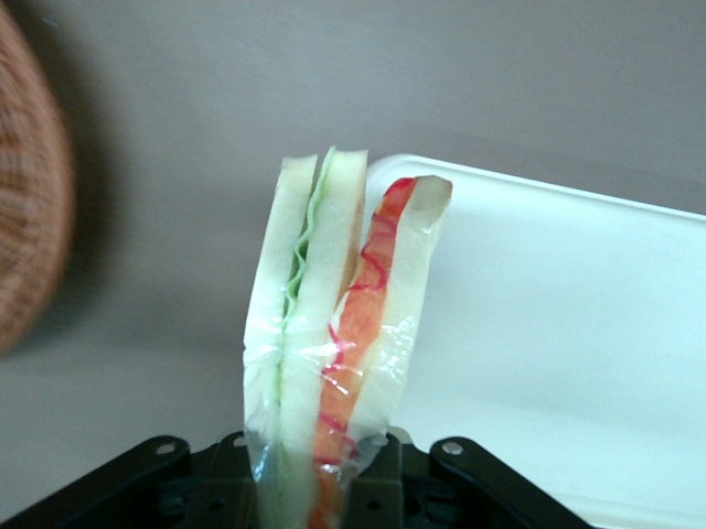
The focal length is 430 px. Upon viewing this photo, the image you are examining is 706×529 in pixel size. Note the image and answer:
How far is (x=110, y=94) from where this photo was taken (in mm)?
266

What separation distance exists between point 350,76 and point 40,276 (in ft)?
0.713

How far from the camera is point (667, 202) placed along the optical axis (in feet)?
0.950

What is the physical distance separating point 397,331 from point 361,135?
20.4 cm

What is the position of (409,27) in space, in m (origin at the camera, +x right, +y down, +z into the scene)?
(0.033, -0.148, 0.258)

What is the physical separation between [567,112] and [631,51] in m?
0.050

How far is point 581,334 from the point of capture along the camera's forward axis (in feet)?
1.041

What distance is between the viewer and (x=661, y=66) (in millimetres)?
265

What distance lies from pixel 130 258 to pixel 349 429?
25.9 cm

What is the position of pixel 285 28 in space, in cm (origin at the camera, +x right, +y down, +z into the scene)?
(-4.3, -14.7, 25.7)

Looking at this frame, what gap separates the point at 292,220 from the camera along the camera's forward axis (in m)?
0.103

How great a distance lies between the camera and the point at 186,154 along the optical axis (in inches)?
10.93

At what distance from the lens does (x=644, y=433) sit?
13.53 inches

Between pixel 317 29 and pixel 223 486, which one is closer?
pixel 223 486

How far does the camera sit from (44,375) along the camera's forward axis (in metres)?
0.323

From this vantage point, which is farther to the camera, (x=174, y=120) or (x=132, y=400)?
(x=132, y=400)

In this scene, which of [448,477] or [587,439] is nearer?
[448,477]

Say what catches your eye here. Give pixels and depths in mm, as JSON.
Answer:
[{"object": "sandwich", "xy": [332, 332], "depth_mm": 96}, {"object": "tray", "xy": [574, 332], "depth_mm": 317}, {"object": "basket", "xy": [33, 254], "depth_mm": 241}]
